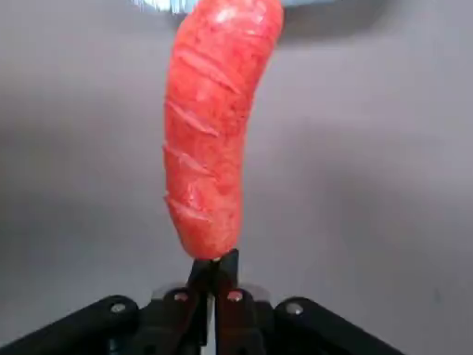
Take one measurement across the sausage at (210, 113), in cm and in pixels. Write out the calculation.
Actual size ≈ 2.4 cm
Endpoints: (164, 104), (247, 121)
Size in pixels = √((247 - 164)² + (121 - 104)²) = 85 px
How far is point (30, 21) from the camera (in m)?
0.29
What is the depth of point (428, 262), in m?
0.27
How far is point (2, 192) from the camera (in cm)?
32.4
